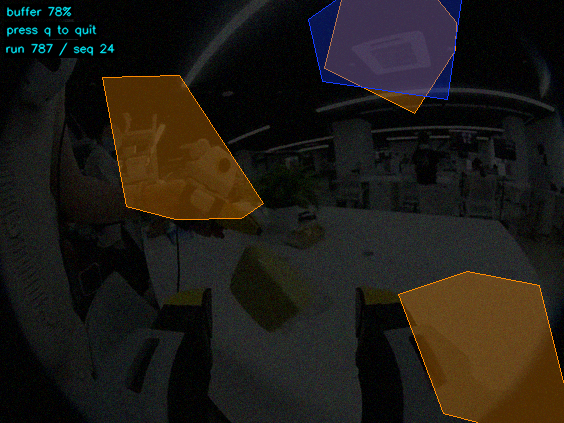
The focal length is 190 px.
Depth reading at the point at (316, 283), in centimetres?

47.0

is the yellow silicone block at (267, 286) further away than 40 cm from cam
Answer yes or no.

No.

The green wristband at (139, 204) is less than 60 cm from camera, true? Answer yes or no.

Yes.

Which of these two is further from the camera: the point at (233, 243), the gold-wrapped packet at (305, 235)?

point at (233, 243)

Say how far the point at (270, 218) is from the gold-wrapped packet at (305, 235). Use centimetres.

25.8

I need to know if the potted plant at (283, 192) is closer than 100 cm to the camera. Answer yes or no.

Yes.

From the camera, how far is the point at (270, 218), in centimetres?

91.0

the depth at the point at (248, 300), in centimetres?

18.0

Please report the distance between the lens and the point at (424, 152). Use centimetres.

203.0

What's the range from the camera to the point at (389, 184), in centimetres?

270.2

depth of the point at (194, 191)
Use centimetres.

21.5

